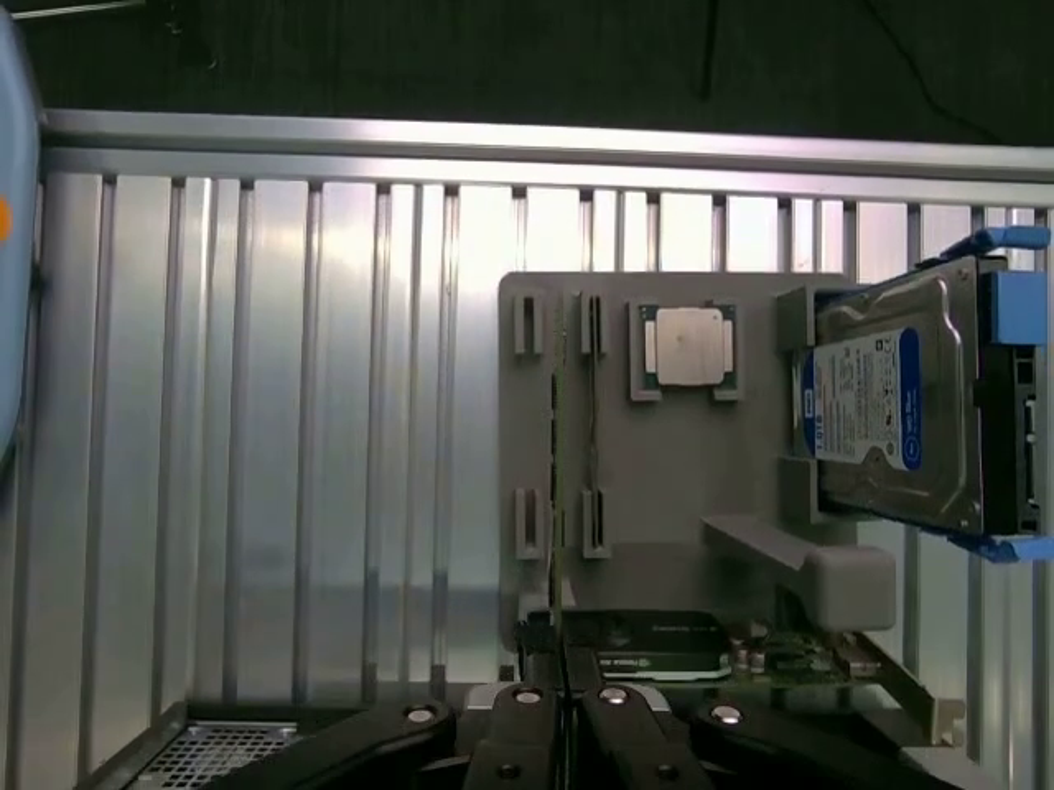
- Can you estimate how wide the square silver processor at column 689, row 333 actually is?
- Approximately 3.9 centimeters.
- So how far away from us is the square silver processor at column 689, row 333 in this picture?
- 36.0 centimeters.
